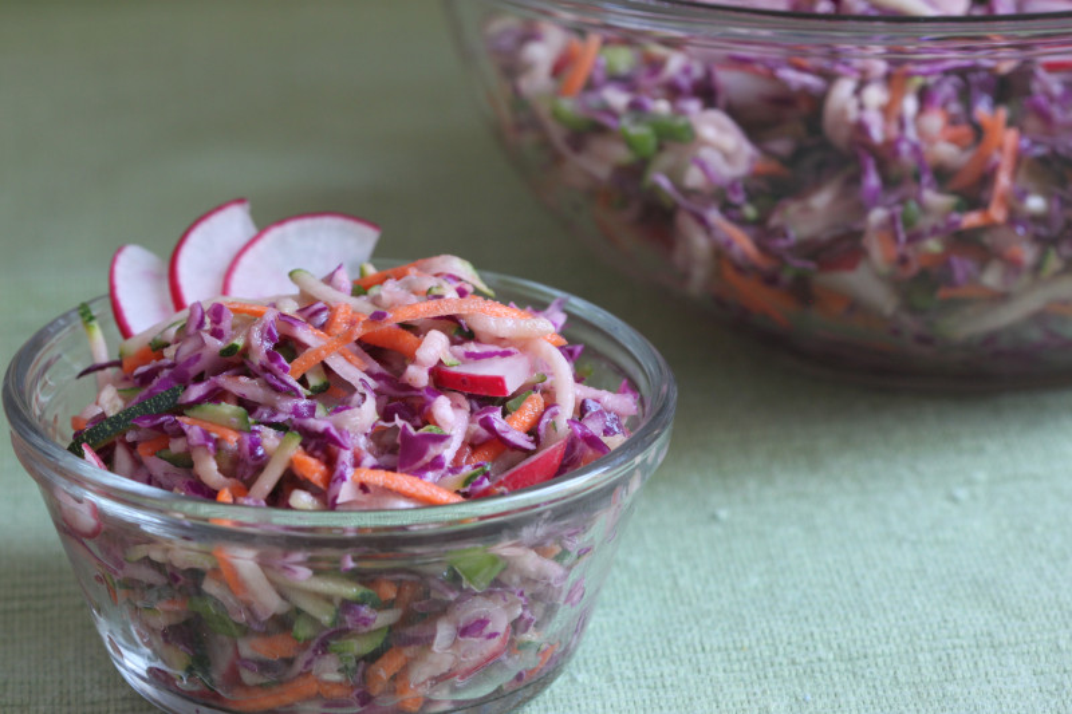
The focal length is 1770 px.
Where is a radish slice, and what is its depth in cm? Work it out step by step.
Pixel: (299, 252)
Edge pixels: (224, 279), (378, 227)
Apparent size = sqrt((378 - 224)^2 + (279 - 227)^2) = 163 px
Physical size: about 2.9 cm
Distance = focal length * physical size / apparent size = 1770 * 2.9 / 163 = 31.5 cm
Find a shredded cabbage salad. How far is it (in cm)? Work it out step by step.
Pixel: (346, 449)
Edge pixels: (73, 537), (627, 433)
Apparent size = sqrt((627 - 73)^2 + (537 - 433)^2) = 564 px
Physical size: about 8.1 cm
Distance = focal length * physical size / apparent size = 1770 * 8.1 / 564 = 25.4 cm
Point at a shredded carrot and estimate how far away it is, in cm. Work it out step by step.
Pixel: (408, 316)
Edge pixels: (292, 362), (528, 314)
Apparent size = sqrt((528 - 292)^2 + (362 - 314)^2) = 241 px
Physical size: about 3.6 cm
Distance = focal length * physical size / apparent size = 1770 * 3.6 / 241 = 26.4 cm
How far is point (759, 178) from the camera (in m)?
0.33
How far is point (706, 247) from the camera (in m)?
0.34
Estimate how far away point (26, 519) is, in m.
0.32
